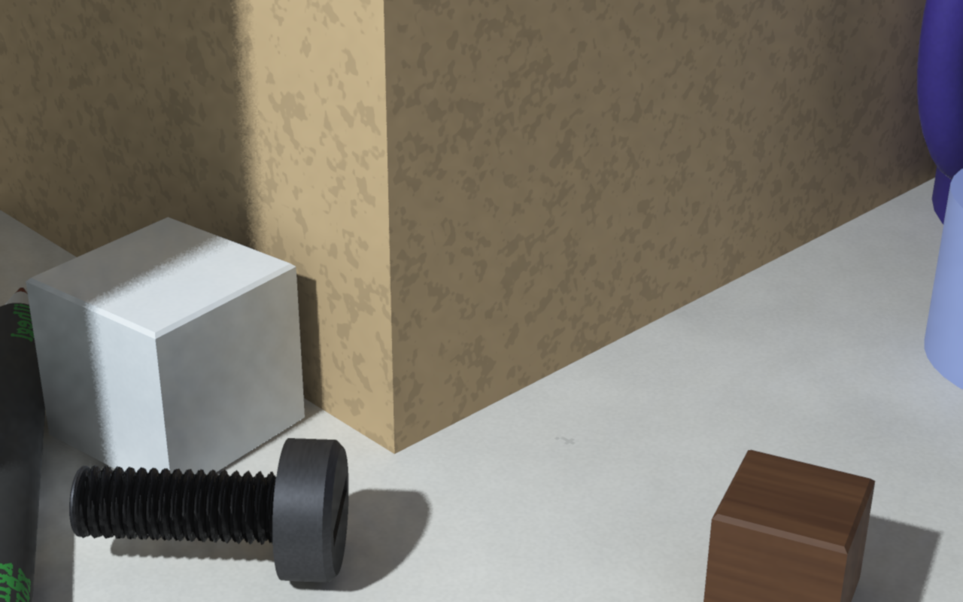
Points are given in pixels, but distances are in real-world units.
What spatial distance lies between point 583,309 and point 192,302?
0.08m

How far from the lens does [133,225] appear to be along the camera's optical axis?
32.1 centimetres

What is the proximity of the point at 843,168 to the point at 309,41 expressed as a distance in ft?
0.51

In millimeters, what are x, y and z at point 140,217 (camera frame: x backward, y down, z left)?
(-317, -18, 72)

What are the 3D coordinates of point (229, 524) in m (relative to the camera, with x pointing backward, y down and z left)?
(-0.238, 0.036, 0.040)

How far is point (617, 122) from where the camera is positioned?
0.29 metres

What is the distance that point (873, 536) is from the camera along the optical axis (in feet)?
0.83

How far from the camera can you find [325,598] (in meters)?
0.24

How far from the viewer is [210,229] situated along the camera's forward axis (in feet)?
0.98

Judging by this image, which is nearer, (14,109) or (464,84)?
(464,84)

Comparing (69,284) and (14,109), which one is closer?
(69,284)

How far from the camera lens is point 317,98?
0.26 m

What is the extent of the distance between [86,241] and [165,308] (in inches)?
3.70

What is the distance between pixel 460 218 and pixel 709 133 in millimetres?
71

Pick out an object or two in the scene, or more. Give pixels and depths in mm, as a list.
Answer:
- bolt (229, 506): 237 mm
- block (168, 349): 250 mm

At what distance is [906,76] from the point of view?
0.36 m

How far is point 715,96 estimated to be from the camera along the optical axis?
1.011 feet

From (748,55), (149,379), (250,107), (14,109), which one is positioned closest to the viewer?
(149,379)
